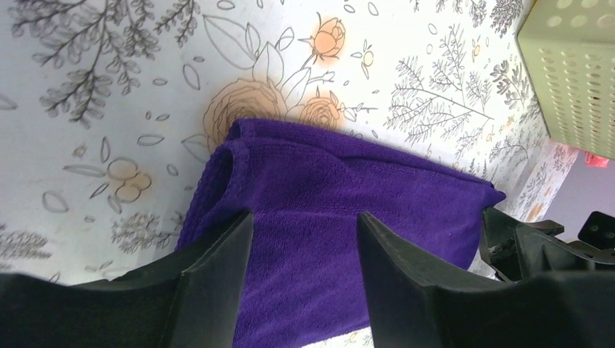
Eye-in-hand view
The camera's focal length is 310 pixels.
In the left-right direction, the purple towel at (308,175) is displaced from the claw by 2 millimetres to the right.
